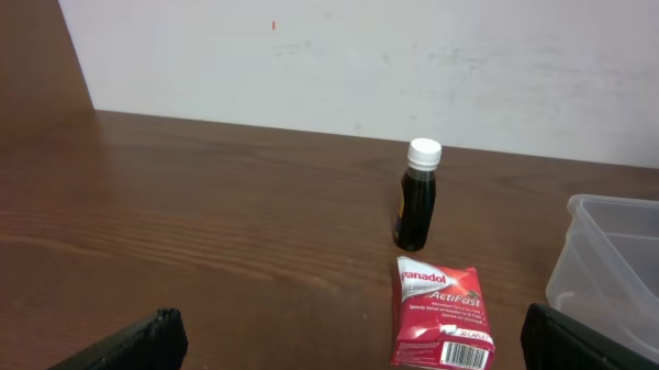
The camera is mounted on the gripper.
With a gradient filter shading the lower part of the frame, which of the white cap seen at (424,148) or the packet seen at (444,342) receives heavier shading? Answer: the packet
Suppose the left side of the image were blacked out. Would the part of the container seen at (622,280) be hidden? Answer: no
From the camera's view, which side of the gripper is the packet seen at (444,342) on, left or right? Answer: right
